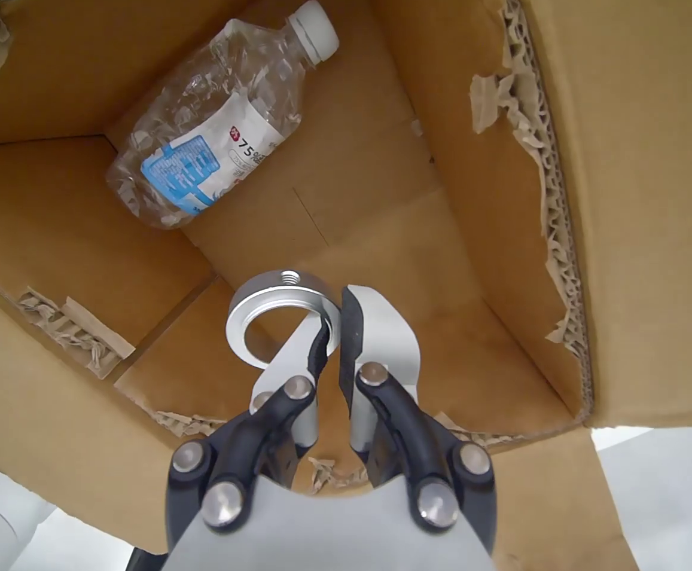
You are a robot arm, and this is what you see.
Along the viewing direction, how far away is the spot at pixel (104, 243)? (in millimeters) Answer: 188
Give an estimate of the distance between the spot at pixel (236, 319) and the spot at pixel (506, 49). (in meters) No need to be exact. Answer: 0.13
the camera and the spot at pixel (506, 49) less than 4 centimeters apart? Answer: nope
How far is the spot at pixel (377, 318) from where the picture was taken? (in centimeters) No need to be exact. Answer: 10
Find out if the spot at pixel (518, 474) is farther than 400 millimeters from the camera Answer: nope
